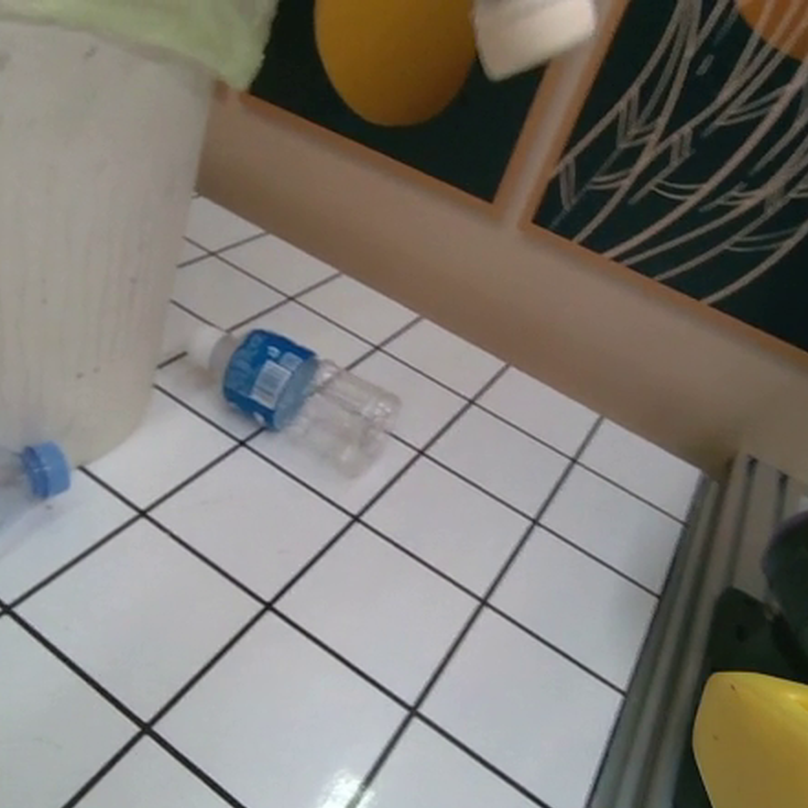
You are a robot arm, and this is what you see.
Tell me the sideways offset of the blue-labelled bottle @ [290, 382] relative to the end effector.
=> Left 3.2 cm
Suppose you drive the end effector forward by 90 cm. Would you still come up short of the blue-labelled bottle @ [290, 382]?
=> No
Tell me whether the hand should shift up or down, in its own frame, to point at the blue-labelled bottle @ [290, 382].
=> Down
